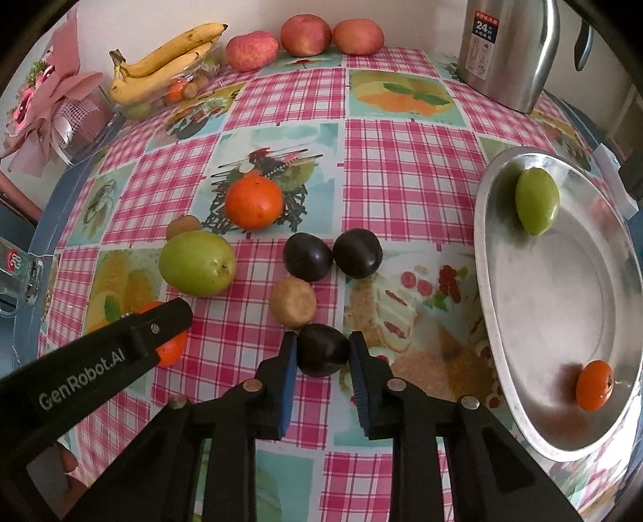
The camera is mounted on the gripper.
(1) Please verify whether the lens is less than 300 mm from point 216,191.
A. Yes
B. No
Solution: A
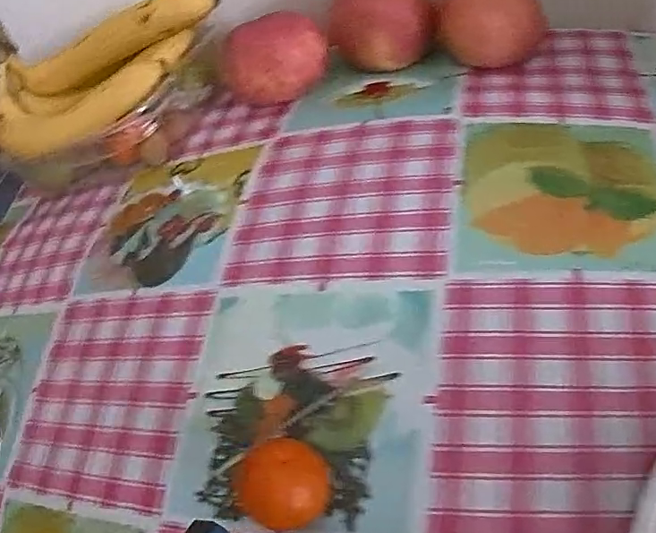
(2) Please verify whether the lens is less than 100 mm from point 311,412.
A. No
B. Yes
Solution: A
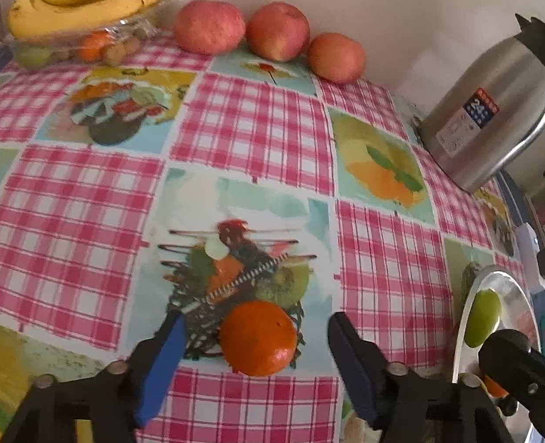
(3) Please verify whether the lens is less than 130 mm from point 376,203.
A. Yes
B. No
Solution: B
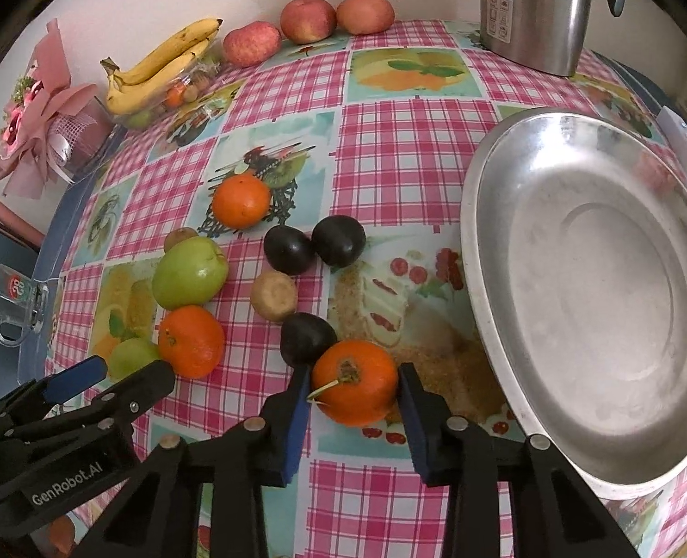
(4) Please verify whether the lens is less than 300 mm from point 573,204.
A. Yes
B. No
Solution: A
